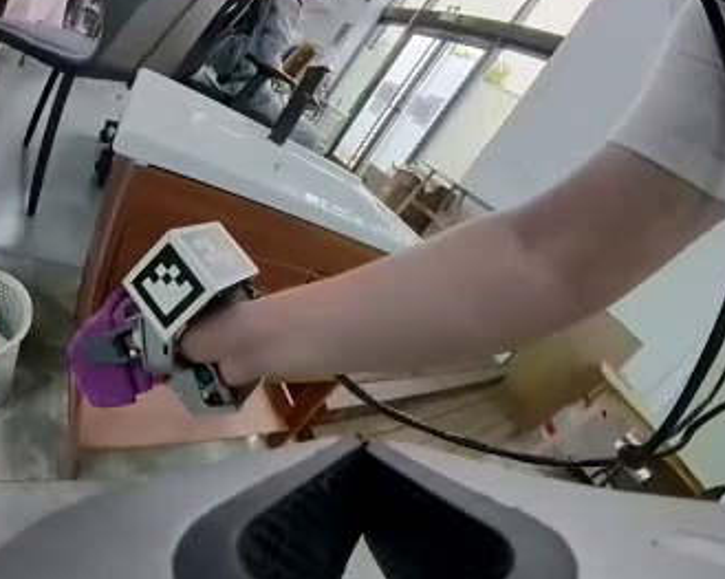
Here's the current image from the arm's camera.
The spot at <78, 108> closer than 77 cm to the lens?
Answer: No.
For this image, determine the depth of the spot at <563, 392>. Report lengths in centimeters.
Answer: Close to 222.2 cm.
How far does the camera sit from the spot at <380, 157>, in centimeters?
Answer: I'd say 426.2 cm.
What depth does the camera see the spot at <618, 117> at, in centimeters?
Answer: 214.8 cm, roughly.
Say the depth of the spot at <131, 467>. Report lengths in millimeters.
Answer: 690 mm from the camera.
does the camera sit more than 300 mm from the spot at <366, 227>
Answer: Yes.
